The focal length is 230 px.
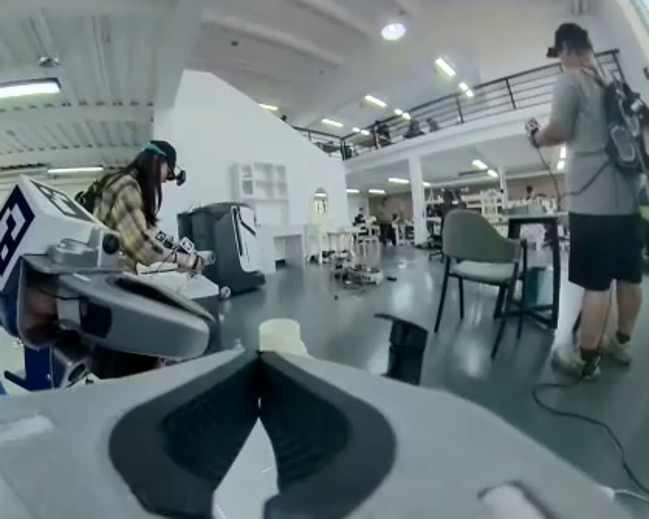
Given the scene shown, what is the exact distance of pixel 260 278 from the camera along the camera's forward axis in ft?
8.921

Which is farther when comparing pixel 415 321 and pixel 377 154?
pixel 377 154

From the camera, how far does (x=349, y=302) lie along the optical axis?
231.5 centimetres

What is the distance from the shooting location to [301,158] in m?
4.438

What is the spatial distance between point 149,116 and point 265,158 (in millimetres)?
2098

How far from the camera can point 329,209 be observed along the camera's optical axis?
5082 millimetres

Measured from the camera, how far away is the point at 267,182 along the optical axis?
385.6 centimetres

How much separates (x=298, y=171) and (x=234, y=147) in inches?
54.61

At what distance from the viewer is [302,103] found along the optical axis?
7.754 meters

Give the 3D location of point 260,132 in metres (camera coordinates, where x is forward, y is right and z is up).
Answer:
(3.749, -1.075, 2.318)

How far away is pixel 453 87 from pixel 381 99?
2.595 m

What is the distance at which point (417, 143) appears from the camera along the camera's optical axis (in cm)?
562.6

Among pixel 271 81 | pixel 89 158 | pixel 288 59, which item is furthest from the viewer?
pixel 271 81

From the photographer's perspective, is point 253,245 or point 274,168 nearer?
point 253,245

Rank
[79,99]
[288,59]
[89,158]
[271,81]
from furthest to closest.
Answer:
[271,81]
[288,59]
[89,158]
[79,99]

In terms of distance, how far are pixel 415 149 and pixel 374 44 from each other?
361.3 cm

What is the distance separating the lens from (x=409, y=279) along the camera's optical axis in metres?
3.039

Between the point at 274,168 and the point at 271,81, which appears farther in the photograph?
the point at 271,81

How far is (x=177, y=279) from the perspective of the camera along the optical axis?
1.210 metres

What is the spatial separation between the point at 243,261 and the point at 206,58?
6.687m

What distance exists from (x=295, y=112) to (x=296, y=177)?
18.219 feet

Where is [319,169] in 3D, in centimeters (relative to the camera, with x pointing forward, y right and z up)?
(483.8, -4.9, 192.3)

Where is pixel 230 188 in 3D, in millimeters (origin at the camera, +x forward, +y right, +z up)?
(3457, -1512, 1165)
